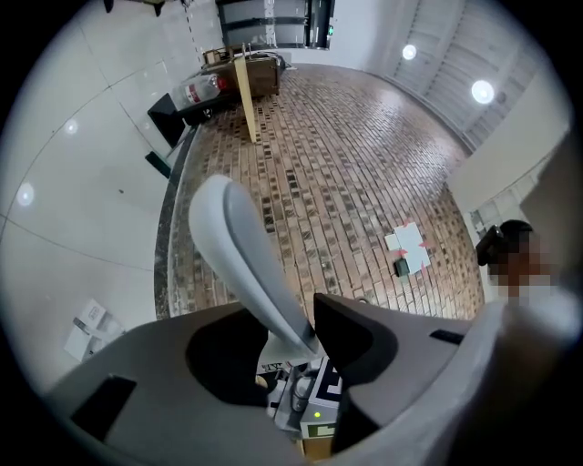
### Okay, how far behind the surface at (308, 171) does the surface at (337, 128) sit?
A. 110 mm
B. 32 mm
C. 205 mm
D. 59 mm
C

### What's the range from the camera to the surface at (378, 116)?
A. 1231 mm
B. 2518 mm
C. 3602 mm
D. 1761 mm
A

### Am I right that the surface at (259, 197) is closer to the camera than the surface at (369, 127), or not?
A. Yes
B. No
A

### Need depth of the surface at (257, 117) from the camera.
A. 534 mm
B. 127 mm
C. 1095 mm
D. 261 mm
C

